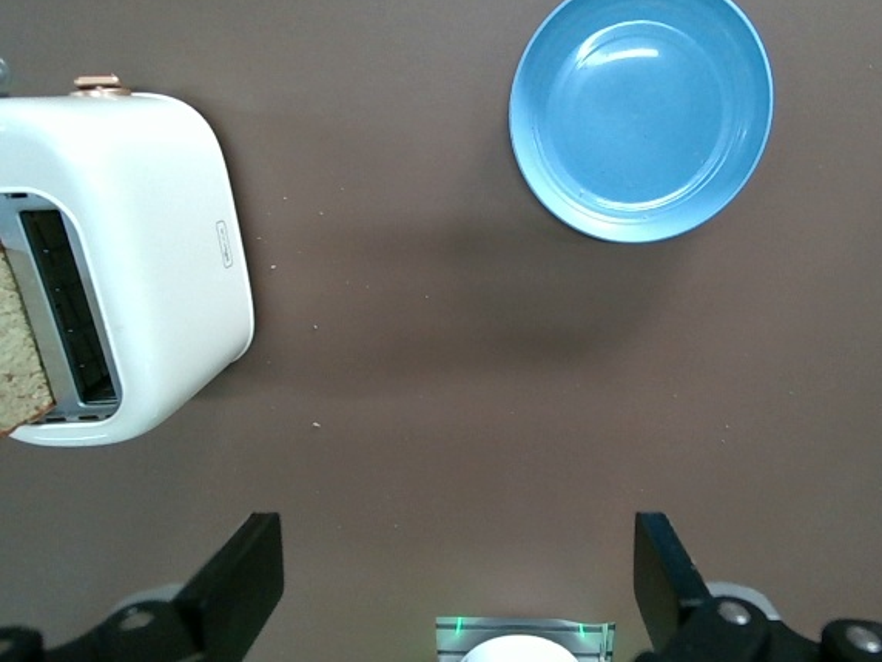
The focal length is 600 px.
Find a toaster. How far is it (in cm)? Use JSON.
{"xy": [121, 238], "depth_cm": 35.9}
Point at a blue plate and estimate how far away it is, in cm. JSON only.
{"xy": [642, 94], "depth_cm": 46.6}
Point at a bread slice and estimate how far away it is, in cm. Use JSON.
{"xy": [25, 392], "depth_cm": 36.9}
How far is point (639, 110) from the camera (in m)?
0.47
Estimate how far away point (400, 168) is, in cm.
49.4
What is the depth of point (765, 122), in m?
0.45
